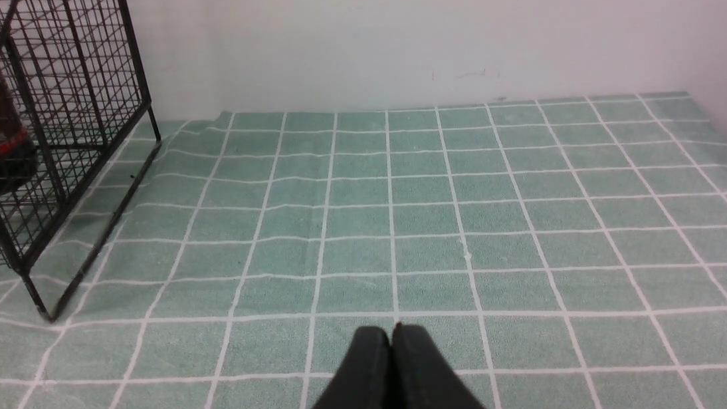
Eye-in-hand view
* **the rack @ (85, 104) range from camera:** 22.9 inches.
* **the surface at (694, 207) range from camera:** 18.3 inches.
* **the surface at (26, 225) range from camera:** 17.9 inches.
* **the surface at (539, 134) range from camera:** 22.5 inches.
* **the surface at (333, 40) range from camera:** 23.1 inches.
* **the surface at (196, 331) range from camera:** 15.6 inches.
